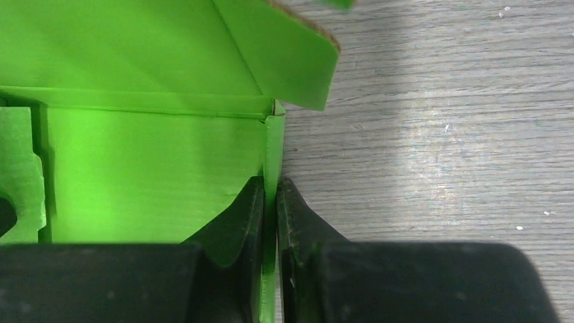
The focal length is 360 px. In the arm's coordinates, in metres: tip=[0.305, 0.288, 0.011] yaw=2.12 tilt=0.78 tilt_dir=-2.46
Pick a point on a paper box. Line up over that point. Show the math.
Paper box: at (126, 59)
Going straight down, the gripper lands at: (269, 185)
Gap right in the image: about -0.036 m
Gap up in the image: about 0.048 m
Image right, in the arm's axes = (cos(yaw), sin(yaw)) = (cos(2.12), sin(2.12)) = (-0.522, 0.853)
Image up, in the arm's axes = (-sin(yaw), cos(yaw)) = (-0.853, -0.522)
Move = gap right * image right + gap up * image up = -0.036 * (-0.522, 0.853) + 0.048 * (-0.853, -0.522) = (-0.022, -0.056) m
New position = tip + move = (0.305, 0.288) + (-0.022, -0.056) = (0.283, 0.232) m
Length of the move = sqrt((-0.022)^2 + (-0.056)^2) = 0.060 m
Lined up before moving (within 0.02 m)? 0.060 >= 0.02, so no
